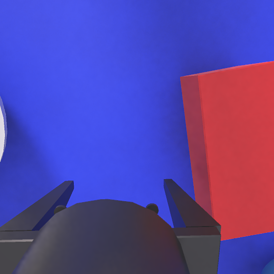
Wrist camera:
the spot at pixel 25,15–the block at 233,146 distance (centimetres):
15
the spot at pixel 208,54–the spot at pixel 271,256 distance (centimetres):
19
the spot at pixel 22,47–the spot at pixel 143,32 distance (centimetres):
8
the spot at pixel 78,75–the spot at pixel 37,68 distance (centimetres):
3
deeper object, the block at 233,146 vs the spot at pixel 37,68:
spot at pixel 37,68
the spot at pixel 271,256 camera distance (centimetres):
19
